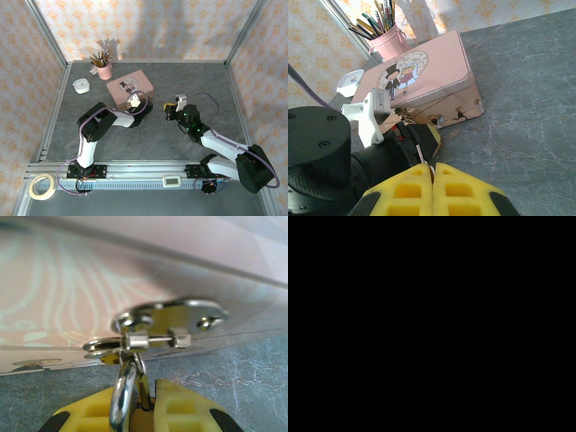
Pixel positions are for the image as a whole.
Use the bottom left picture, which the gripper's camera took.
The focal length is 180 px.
### Going by depth from the camera, is the surface at (181, 359) the nearer one relative to the surface at (251, 388)?
Yep.

### Give the depth of the surface at (249, 394) relative to the camera.
Roughly 15.1 cm.

### Estimate the camera's range to the surface at (29, 393).
Roughly 7.9 cm.

